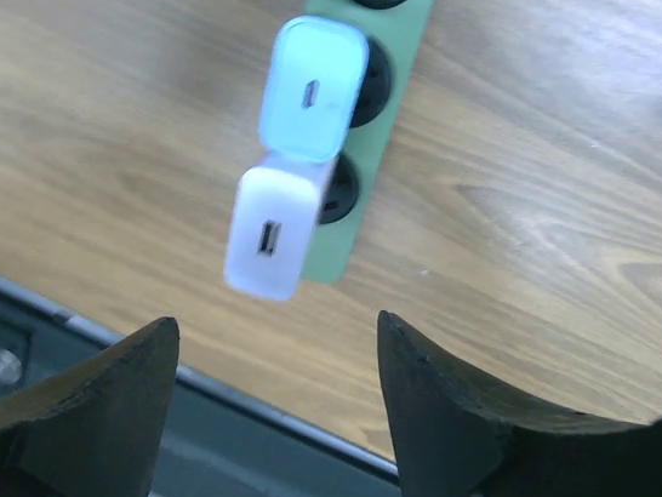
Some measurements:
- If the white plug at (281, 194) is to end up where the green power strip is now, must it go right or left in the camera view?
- right
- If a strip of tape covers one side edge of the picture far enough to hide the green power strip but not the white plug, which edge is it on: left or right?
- right
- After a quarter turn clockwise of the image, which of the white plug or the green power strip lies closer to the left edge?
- the white plug
